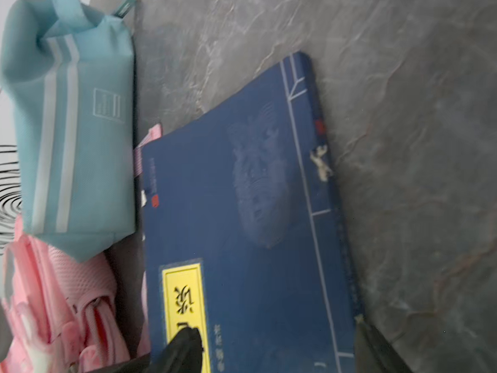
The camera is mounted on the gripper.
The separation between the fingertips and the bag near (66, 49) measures 28.6 centimetres.
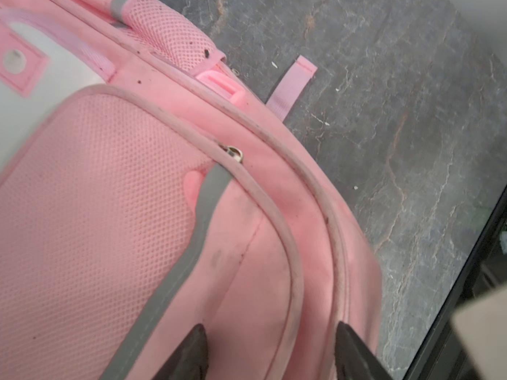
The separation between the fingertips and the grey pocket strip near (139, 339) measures 5.8 centimetres.
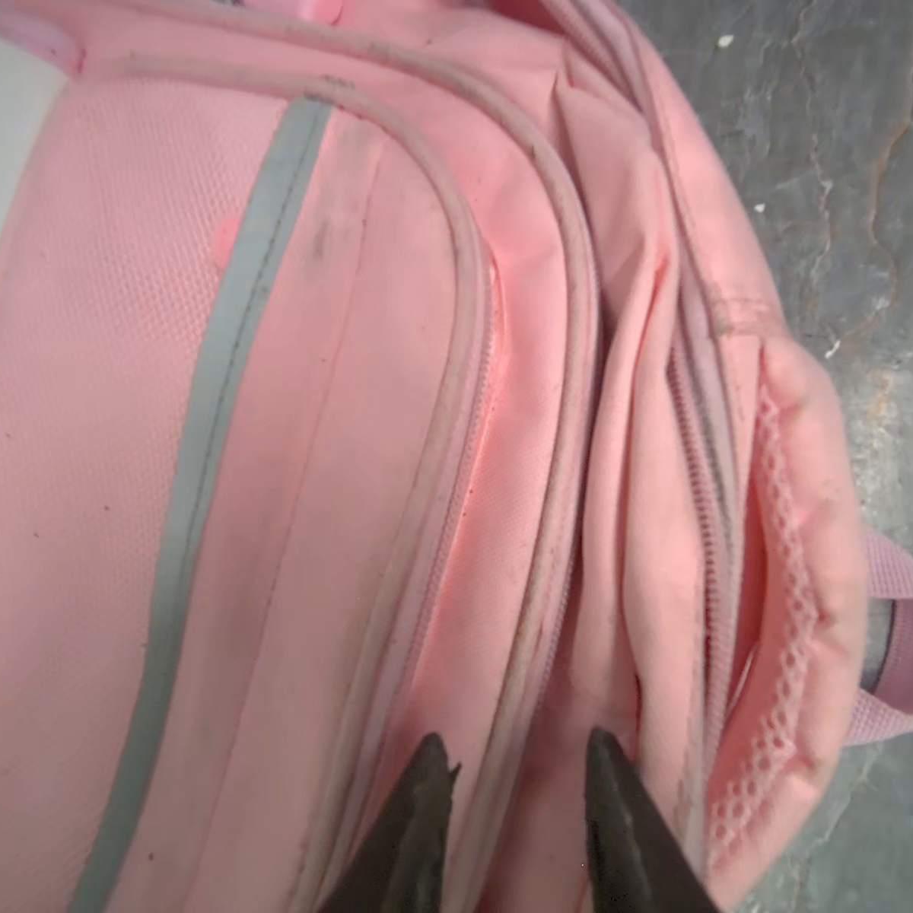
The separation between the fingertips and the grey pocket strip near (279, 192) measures 13.1 centimetres.
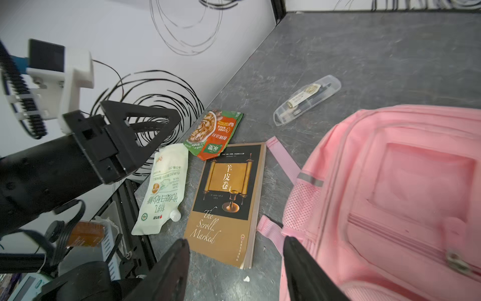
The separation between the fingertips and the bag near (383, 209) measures 18.8 centimetres.
